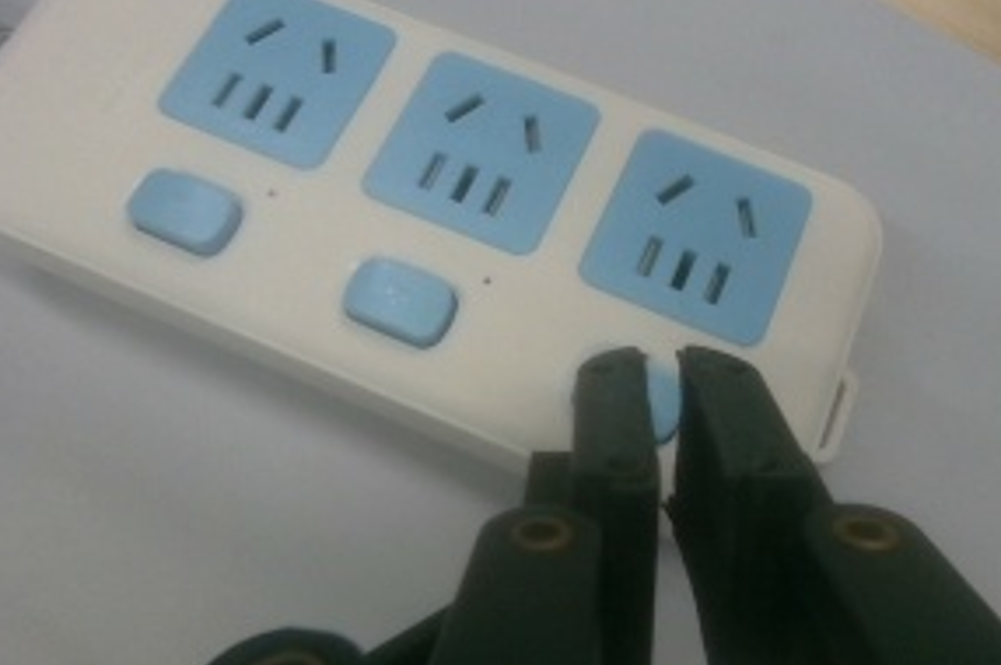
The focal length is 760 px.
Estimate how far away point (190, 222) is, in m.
0.132
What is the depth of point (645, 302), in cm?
13.3
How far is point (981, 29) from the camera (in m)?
0.219
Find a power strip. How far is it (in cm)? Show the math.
Position in the image: (400, 211)
Opposite edges: (344, 395), (480, 42)
Span in the image = √((480 - 344)² + (395 - 42)²) = 378 px
Actual span ≈ 7.3 cm
Distance from the camera = focal length · actual span / span in the image = 760 · 7.3 / 378 = 14.7 cm
